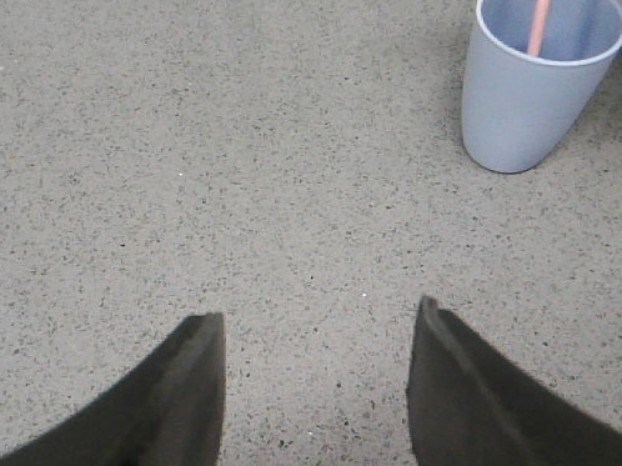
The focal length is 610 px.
distance camera to the spot at pixel x=326, y=325: 34.4 cm
the spot at pixel x=131, y=130 depth estimate: 42.3 cm
distance from the spot at pixel x=450, y=1 to the spot at pixel x=61, y=330: 37.9 cm
viewer distance to the spot at pixel x=200, y=261: 36.7 cm
nearer the camera, the spot at pixel x=190, y=70 or the spot at pixel x=61, y=330: the spot at pixel x=61, y=330
the spot at pixel x=450, y=294 observed depth: 35.2 cm
distance camera to the spot at pixel x=450, y=1: 49.3 cm
direct distance the spot at pixel x=326, y=325–the spot at pixel x=200, y=261: 8.5 cm
